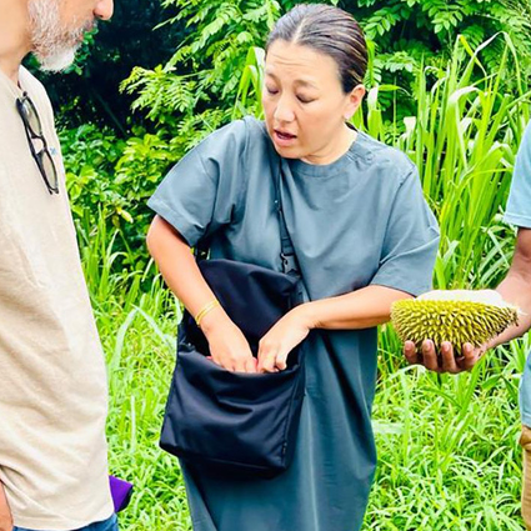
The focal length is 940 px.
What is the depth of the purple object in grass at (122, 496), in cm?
190.1
